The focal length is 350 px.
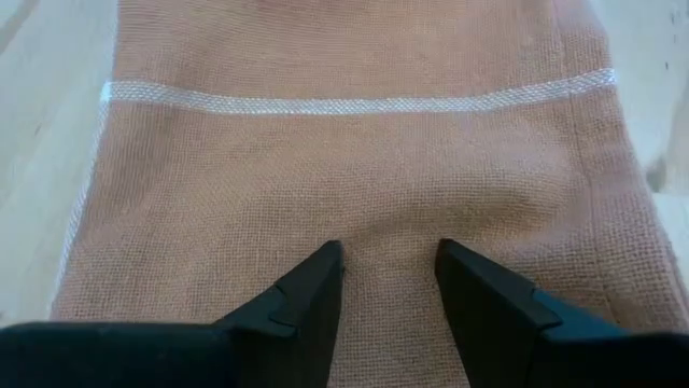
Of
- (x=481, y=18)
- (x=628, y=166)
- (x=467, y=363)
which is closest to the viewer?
(x=467, y=363)

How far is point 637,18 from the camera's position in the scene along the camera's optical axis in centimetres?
14.1

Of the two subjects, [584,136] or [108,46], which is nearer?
[584,136]

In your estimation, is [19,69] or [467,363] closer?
[467,363]

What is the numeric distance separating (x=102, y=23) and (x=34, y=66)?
0.113 ft

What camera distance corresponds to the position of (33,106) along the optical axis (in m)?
0.145

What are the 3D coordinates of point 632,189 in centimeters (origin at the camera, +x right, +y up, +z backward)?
(8.7, 0.2, -10.6)

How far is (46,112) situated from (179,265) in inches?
3.71

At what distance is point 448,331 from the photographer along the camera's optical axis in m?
0.104

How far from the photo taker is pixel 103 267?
0.115m

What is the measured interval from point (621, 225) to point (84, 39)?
0.730 ft

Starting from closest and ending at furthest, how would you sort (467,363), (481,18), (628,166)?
1. (467,363)
2. (628,166)
3. (481,18)

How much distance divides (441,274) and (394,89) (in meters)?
0.074

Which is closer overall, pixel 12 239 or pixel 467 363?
pixel 467 363

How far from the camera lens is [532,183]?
0.112 m

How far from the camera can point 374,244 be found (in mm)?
115

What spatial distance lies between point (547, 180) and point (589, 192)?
0.013 meters

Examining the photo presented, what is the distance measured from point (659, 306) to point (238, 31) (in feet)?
0.566

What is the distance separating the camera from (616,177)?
0.110 metres

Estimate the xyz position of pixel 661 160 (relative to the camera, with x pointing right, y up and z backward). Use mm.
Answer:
(109, 13, -119)

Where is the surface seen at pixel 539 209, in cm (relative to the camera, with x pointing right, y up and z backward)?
(6.1, -0.4, -11.1)

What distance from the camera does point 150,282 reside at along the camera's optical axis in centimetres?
11.3

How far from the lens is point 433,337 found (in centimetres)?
10.4
